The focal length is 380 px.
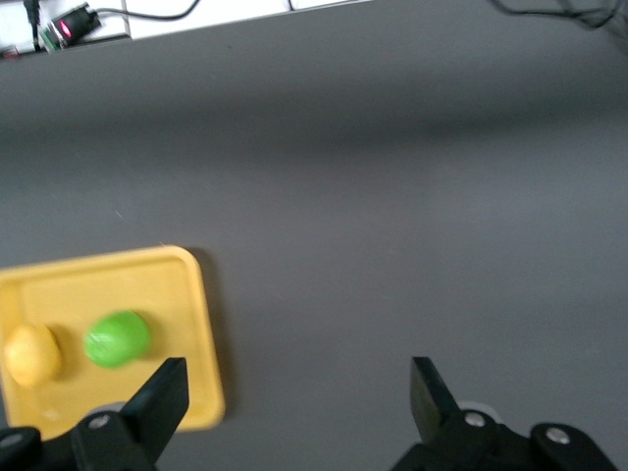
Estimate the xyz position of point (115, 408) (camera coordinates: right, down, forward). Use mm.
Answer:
(-308, 263, 576)

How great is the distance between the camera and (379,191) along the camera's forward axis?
0.522 meters

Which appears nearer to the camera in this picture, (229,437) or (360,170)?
(360,170)

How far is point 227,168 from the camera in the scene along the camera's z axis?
1.765ft

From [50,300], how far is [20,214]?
0.139 m

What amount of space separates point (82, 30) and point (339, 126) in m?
0.400

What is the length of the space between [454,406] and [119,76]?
609 millimetres

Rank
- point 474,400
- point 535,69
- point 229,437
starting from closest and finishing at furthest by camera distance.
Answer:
point 535,69
point 474,400
point 229,437

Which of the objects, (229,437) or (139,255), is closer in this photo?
(139,255)

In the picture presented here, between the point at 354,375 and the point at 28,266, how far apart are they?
1.709 feet

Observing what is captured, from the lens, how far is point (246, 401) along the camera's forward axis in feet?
1.845

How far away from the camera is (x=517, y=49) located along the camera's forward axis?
1.622 feet

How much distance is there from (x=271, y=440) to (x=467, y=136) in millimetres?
518

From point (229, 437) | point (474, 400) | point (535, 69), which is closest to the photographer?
point (535, 69)

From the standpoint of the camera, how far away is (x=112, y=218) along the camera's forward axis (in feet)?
1.835

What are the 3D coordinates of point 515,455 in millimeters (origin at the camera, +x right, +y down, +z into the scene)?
(51, 56, 97)

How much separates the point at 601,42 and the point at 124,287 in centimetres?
73.6

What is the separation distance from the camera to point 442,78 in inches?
19.87

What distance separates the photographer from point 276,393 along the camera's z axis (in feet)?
1.829

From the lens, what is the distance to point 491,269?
0.517m

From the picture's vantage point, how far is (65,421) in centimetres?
58.9

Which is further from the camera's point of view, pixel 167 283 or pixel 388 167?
pixel 167 283

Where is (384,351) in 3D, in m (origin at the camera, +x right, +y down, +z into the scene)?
(0.096, 0.163, 0.539)
